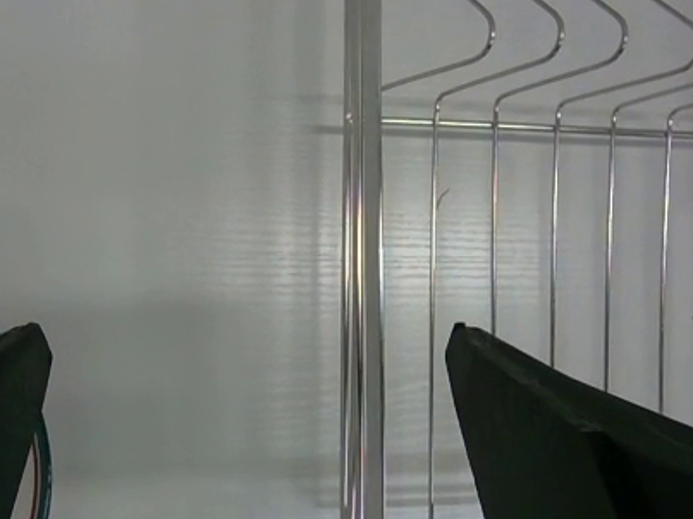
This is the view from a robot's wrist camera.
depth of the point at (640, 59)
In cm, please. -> 36.5 cm
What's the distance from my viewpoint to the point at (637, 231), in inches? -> 14.3 in
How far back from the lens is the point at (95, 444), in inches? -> 11.3 in
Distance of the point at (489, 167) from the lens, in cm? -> 34.1 cm
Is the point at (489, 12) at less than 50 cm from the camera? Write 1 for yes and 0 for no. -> 1
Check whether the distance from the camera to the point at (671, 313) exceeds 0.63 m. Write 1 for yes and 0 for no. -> 0
